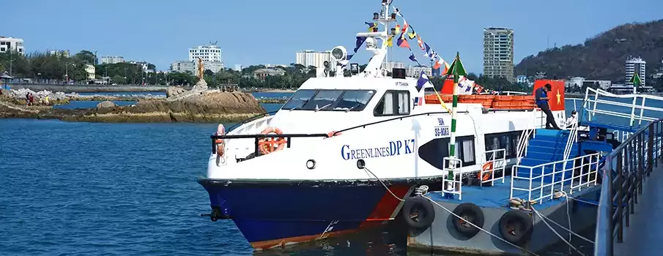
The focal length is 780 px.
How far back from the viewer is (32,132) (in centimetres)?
5475

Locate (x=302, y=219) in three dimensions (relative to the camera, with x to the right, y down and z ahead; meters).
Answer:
(-0.57, 1.84, 15.65)

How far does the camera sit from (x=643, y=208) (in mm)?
10477

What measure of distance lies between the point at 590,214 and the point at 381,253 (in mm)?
4471

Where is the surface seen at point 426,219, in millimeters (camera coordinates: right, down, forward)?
(1854, 1775, 15219)

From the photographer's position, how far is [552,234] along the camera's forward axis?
1543 centimetres

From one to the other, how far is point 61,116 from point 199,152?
119ft

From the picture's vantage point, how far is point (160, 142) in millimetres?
45906

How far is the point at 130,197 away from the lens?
24.2m

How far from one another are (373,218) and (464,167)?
300cm

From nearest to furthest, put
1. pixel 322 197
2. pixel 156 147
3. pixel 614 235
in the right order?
1. pixel 614 235
2. pixel 322 197
3. pixel 156 147

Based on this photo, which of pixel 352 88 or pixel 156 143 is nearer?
pixel 352 88

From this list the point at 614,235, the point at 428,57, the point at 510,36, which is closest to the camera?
the point at 614,235

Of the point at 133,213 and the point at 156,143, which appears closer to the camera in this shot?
the point at 133,213

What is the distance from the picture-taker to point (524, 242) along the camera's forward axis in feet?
47.7

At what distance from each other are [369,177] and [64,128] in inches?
1901

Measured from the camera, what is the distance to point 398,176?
16312 millimetres

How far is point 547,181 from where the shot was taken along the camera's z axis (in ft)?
58.9

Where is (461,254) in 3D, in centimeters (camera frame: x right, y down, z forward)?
(253, 245, 1519)

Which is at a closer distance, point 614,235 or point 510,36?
point 614,235

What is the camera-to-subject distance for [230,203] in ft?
49.8

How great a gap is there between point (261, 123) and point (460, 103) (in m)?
5.70

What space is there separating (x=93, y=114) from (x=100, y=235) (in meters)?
53.3
